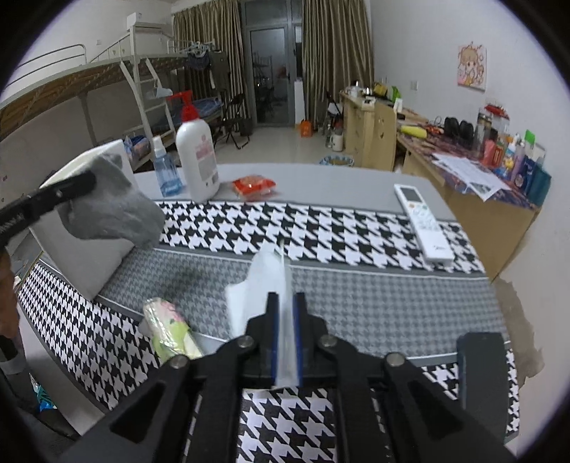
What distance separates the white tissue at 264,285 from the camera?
roughly 15.0cm
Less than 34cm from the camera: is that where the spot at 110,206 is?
yes
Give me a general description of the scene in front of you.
You are facing a table with a black-and-white patterned surface, with a crumpled white item, a green and white packet and a few bottles on it. Another gripper at the left is holding a greyish-white crumpled item. Behind the table is a room with a raised bunk-style bed, curtains, a door and a cluttered desk along the right wall.
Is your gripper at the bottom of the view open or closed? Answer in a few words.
It looks open.
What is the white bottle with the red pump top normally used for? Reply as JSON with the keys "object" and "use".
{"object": "white bottle with a red pump top", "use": "dispensing a liquid, such as soap or lotion, by pressing the pump"}
